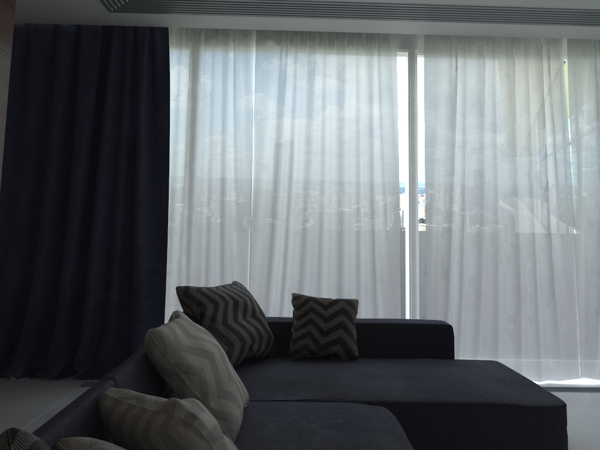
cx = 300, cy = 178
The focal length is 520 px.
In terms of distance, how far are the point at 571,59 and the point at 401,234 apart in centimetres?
188

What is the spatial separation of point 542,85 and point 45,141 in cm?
374

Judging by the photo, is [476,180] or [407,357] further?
[476,180]

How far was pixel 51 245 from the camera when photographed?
3.70 metres

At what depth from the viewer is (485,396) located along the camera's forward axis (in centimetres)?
235

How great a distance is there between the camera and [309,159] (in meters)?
3.86

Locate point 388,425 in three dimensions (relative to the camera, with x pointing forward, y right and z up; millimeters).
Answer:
(1996, 342, -952)

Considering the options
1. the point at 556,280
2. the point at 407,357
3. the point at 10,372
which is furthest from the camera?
the point at 556,280

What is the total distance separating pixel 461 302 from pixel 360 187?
1.11 m

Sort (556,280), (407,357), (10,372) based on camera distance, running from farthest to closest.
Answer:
(556,280) > (10,372) > (407,357)

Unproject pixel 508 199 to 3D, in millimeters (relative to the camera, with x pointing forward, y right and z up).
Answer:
(3860, 1554, -154)

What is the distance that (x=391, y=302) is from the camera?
3.80 metres

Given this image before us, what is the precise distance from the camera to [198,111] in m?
3.90

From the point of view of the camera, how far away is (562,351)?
3.75 m

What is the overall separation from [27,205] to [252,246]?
164 centimetres

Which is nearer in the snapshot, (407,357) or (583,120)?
(407,357)

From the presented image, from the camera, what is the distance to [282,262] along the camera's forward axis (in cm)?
381

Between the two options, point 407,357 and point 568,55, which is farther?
point 568,55

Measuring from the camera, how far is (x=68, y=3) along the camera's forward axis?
3.50 metres

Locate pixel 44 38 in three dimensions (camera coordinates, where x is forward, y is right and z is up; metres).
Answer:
(3.86, -1.91, 1.04)

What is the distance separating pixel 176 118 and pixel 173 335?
237 centimetres

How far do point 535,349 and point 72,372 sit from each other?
3.31m

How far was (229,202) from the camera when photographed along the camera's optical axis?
387 centimetres
